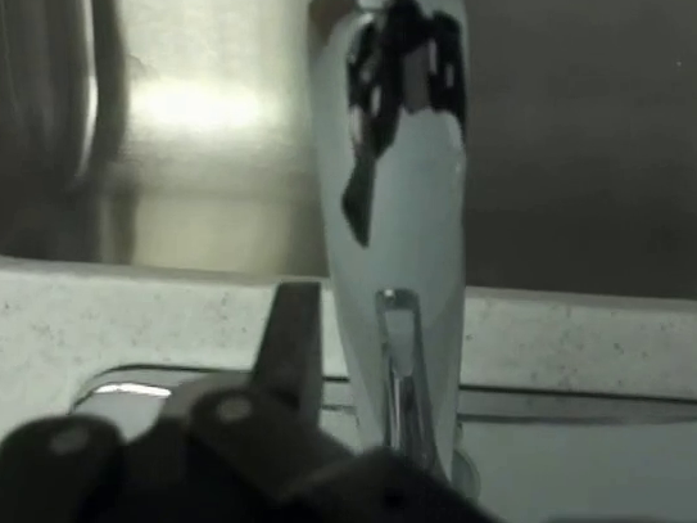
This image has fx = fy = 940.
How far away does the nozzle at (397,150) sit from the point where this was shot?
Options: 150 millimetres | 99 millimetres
150 millimetres
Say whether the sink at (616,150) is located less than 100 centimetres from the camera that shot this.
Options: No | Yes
Yes
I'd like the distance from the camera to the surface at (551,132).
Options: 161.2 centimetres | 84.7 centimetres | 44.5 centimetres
44.5 centimetres
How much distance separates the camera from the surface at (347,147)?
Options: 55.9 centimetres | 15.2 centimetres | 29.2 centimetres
15.2 centimetres
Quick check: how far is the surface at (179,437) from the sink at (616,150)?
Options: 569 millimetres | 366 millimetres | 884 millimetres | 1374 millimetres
366 millimetres
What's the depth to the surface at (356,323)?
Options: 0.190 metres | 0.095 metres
0.190 metres
